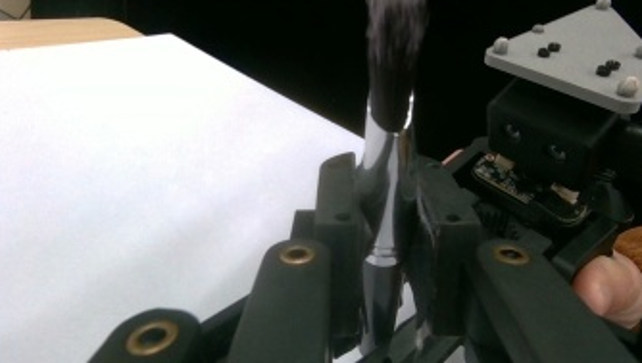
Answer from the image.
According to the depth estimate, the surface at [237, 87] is 48.7 cm from the camera.
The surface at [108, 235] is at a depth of 25.8 cm.
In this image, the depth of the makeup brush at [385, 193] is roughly 8.3 cm.
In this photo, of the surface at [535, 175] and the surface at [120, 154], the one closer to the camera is the surface at [535, 175].
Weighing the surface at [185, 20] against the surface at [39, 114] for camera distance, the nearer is the surface at [39, 114].
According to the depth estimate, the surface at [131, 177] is 30.5 cm from the camera.
